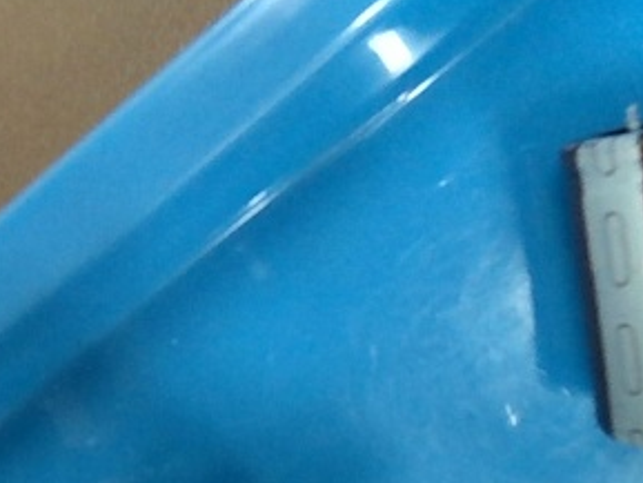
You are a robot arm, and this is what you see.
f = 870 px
[INFO] est. distance the spot at pixel <174, 92> to the spot at pixel <632, 81> (cm): 7.6
[INFO] measured depth of the spot at pixel <374, 397> (cm): 15.3
[INFO] the spot at pixel <154, 1> camera depth (cm): 14.7
[INFO] the spot at pixel <192, 217> depth estimate (cm): 13.1
[INFO] distance from camera to the spot at pixel <112, 72> (cm): 14.8
[INFO] the spot at pixel <632, 81> depth (cm): 14.7
